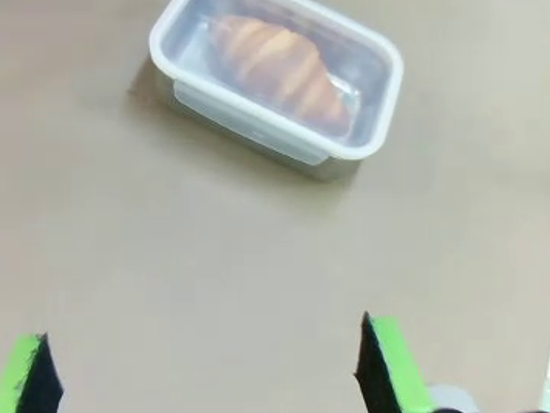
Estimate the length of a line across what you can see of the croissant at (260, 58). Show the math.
Real size ≈ 12.7 cm
Edges: (212, 34), (340, 98)
Size in pixels = sqrt((340 - 212)^2 + (98 - 34)^2) = 143 px
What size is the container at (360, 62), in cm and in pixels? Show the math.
Real size ≈ 20.1 cm
Edges: (162, 15), (389, 125)
Size in pixels = sqrt((389 - 162)^2 + (125 - 15)^2) = 252 px
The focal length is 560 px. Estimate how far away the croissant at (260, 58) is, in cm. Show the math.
Depth = focal length * real size / size in pixels = 560 * 12.7 / 143 = 49.7 cm
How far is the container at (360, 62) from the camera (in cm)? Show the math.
Depth = focal length * real size / size in pixels = 560 * 20.1 / 252 = 44.7 cm
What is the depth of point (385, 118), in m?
0.428
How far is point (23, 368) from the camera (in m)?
0.122
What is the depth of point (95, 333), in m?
0.361
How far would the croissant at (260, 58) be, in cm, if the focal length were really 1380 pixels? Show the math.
Depth = focal length * real size / size in pixels = 1380 * 12.7 / 143 = 122.6 cm
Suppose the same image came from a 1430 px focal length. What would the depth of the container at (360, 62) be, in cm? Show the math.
Depth = focal length * real size / size in pixels = 1430 * 20.1 / 252 = 114.1 cm
